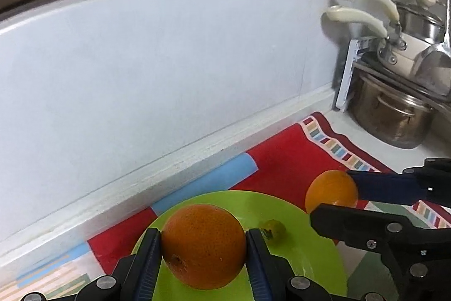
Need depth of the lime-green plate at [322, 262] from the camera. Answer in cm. 23.2
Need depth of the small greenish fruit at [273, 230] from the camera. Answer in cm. 25.2
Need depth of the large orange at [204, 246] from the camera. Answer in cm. 9.6
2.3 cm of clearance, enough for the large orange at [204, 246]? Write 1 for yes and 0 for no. 0
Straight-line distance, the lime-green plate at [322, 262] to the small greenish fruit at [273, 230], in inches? 2.5
